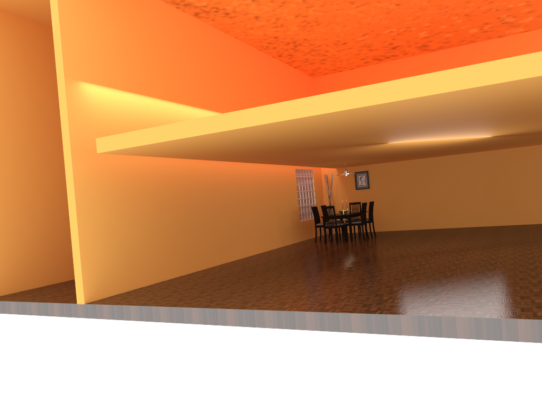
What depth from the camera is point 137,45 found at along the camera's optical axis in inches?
261

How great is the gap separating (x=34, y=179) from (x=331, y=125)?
4.98 meters

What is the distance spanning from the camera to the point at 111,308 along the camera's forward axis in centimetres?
529

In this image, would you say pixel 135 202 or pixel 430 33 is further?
pixel 430 33

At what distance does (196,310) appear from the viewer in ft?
15.6

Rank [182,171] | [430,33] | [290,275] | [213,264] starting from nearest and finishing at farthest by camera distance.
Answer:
[290,275]
[182,171]
[213,264]
[430,33]

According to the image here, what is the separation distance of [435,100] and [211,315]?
287 cm

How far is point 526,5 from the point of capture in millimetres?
8672

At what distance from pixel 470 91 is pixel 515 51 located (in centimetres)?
814

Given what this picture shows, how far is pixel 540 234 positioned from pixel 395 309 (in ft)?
18.9

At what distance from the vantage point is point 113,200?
19.7 feet

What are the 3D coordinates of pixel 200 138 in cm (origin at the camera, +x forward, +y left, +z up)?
(481, 72, 67)

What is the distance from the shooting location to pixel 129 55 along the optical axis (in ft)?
21.2

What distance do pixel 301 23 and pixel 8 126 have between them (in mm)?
5218

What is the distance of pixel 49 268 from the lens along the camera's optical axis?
291 inches

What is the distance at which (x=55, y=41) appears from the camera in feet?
18.1

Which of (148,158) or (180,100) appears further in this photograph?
(180,100)

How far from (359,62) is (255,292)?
7979 millimetres

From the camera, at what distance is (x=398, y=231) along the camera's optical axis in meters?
11.5

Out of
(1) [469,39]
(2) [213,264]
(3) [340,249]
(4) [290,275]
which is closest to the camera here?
(4) [290,275]

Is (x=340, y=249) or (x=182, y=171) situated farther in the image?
(x=340, y=249)

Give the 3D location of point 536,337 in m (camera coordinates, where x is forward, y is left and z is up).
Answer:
(3.36, -1.90, -0.96)

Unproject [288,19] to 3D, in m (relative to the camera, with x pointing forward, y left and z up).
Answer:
(8.36, -0.32, 3.27)
